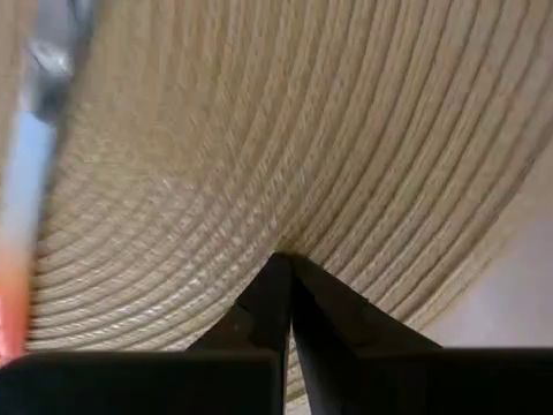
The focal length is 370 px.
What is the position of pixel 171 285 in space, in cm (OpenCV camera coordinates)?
(-3.3, 2.5, 11.6)

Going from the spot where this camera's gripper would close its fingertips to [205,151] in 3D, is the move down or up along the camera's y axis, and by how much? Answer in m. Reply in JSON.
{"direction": "up", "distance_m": 0.034}

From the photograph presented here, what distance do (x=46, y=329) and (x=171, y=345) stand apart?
4.3cm

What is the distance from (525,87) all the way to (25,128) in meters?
0.126

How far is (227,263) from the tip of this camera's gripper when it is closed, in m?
0.020

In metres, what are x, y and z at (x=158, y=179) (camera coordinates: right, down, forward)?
(-0.033, -0.008, 0.102)

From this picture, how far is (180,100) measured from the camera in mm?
93

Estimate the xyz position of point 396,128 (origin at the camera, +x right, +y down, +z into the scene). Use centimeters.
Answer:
(2.9, -1.9, 9.1)

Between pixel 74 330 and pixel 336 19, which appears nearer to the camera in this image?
pixel 336 19

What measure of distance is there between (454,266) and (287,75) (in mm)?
70

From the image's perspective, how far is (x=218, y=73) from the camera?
0.293ft

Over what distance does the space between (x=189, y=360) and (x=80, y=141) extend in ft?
0.280

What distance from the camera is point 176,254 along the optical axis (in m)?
0.111

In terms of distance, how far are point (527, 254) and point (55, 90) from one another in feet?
0.440

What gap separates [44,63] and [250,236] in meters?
0.070

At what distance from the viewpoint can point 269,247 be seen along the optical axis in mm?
109

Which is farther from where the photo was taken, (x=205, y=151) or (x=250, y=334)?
(x=205, y=151)

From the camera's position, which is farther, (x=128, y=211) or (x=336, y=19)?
(x=128, y=211)

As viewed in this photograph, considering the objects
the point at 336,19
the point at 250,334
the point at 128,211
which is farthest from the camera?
the point at 128,211

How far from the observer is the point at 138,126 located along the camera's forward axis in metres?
0.096

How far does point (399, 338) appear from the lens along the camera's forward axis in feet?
0.201

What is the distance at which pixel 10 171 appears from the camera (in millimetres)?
103

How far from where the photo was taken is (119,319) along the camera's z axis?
0.122 m

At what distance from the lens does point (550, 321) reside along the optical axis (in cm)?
11.5

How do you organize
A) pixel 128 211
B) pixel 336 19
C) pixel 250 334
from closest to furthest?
1. pixel 250 334
2. pixel 336 19
3. pixel 128 211

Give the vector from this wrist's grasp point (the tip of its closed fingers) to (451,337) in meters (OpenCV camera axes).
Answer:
(0.050, 0.022, 0.009)

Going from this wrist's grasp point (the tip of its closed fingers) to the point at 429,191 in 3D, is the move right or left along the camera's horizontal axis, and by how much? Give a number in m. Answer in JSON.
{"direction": "right", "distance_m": 0.034}
